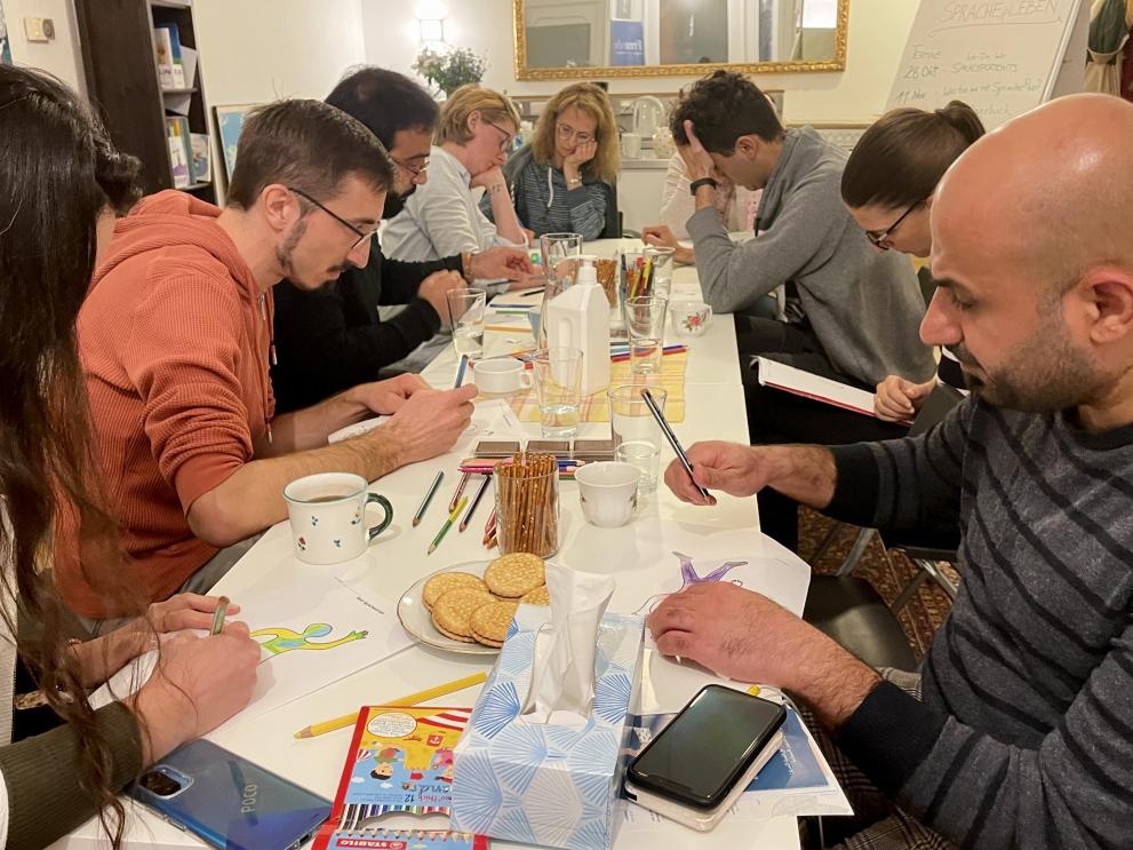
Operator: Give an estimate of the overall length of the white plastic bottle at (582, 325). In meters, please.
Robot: 0.19
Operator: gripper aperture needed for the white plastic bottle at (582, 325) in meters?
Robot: 0.09
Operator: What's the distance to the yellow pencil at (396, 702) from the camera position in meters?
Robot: 1.25
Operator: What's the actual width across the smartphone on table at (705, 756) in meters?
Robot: 0.08
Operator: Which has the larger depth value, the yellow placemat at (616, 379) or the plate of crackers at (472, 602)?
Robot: yellow placemat
